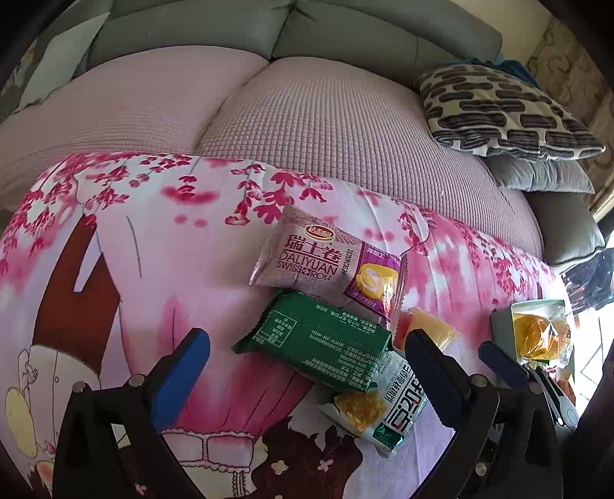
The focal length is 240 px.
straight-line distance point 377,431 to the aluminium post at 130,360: aluminium post not visible
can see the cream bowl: NO
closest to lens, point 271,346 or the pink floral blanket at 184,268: point 271,346
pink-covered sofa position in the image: 326,114
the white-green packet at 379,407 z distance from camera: 11.5 cm
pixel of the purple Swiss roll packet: 326,261
